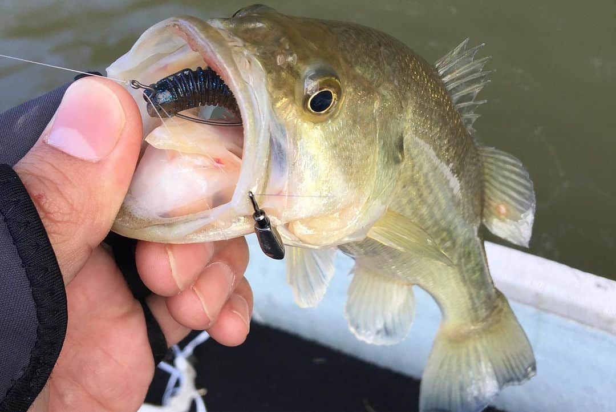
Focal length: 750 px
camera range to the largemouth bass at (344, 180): 27.2 cm
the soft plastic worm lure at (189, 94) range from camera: 23.7 cm
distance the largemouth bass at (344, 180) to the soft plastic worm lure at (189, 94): 6.7 cm
